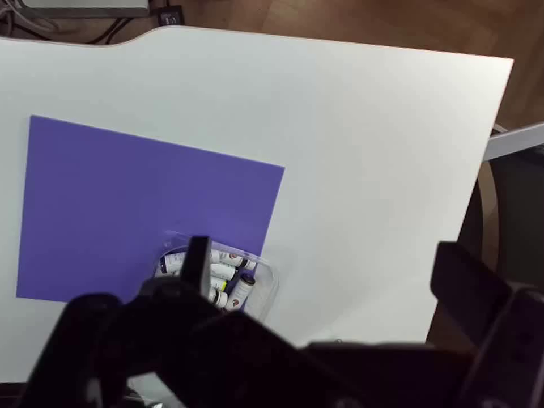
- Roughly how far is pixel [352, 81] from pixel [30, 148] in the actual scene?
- Roughly 0.415 m
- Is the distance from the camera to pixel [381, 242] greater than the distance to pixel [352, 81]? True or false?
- True
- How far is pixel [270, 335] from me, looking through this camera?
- Roughly 0.091 m
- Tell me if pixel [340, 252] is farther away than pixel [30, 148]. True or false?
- True
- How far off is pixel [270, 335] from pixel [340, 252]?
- Roughly 0.581 m
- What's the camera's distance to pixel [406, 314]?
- Roughly 0.747 m
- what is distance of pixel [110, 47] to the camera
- Roughly 0.468 m
